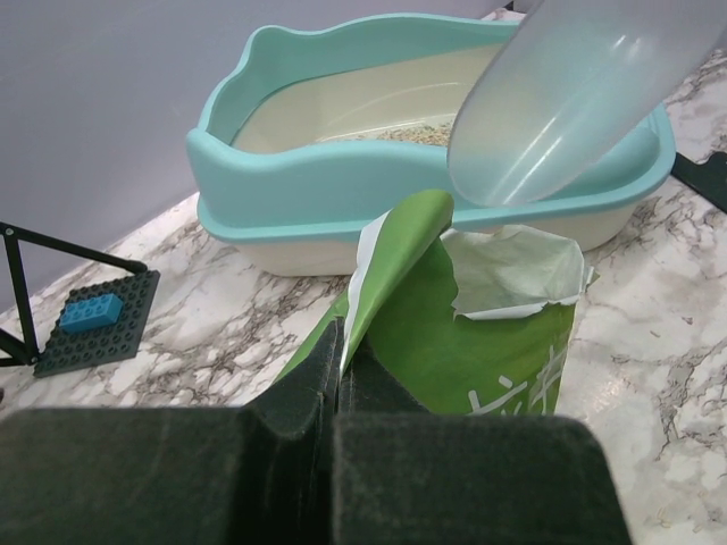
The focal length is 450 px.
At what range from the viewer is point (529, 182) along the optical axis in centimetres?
18.2

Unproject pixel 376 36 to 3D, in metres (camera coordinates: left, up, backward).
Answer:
(-0.013, 0.303, -0.556)

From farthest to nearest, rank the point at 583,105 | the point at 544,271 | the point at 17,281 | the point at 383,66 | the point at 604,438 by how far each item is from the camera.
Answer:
1. the point at 383,66
2. the point at 17,281
3. the point at 604,438
4. the point at 544,271
5. the point at 583,105

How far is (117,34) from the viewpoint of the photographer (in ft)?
1.758

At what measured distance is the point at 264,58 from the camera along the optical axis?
562 mm

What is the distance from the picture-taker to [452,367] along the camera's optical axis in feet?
0.574

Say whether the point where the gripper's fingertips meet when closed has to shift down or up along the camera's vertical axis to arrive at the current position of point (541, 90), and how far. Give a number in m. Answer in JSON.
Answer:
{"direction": "up", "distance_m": 0.091}

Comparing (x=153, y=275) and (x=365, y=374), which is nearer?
(x=365, y=374)

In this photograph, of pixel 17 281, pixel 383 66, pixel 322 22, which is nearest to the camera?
pixel 17 281

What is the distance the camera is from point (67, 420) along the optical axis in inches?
1.33

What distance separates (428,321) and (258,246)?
0.315m

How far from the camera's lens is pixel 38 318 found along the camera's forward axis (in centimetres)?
59.1

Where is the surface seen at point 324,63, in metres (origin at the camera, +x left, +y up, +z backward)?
(0.057, 0.288, -0.593)

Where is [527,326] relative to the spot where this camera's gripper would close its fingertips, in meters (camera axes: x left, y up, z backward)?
(-0.076, -0.002, -0.043)

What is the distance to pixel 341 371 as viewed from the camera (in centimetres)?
10.1

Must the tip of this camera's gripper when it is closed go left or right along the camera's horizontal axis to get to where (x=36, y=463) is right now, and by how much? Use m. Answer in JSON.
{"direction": "left", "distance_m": 0.017}

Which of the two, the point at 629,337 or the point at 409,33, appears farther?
the point at 409,33

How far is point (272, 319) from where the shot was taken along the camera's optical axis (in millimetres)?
484

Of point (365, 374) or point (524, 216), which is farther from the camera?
point (524, 216)

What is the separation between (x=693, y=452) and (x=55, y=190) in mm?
741

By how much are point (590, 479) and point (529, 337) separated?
17.1 centimetres

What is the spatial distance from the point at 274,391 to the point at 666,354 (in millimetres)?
375

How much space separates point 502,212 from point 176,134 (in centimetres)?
49.5

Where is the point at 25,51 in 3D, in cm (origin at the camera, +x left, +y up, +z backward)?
(38.5, 25.6, -49.8)

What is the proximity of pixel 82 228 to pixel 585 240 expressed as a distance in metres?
0.650

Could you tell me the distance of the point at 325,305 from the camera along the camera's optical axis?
0.477 metres

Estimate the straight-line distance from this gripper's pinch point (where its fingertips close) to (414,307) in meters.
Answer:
0.029
